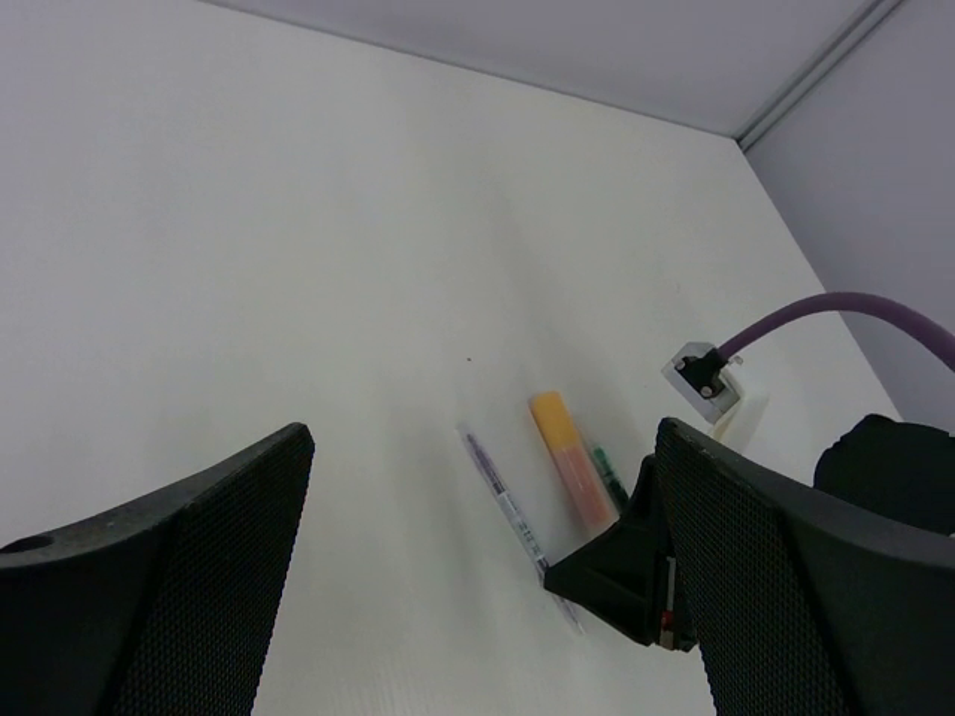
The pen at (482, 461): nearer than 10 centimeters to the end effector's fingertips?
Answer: no
